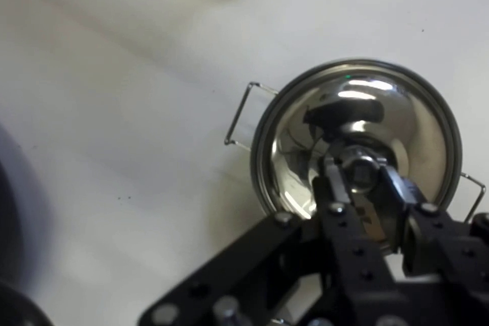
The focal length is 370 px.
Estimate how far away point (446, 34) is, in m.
0.20
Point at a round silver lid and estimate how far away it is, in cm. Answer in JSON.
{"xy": [359, 109], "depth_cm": 17.6}
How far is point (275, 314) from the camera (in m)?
0.11
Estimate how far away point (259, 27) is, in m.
0.20
